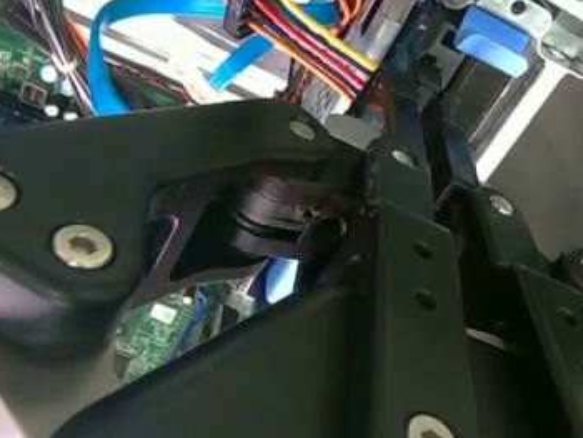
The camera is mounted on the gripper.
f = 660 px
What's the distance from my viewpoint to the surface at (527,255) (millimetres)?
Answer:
110
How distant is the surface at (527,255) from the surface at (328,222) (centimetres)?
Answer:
3
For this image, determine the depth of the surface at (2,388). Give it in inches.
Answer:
3
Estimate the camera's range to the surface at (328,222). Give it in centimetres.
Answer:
11
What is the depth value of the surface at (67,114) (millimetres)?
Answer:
312
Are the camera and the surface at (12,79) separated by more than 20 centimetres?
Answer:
yes
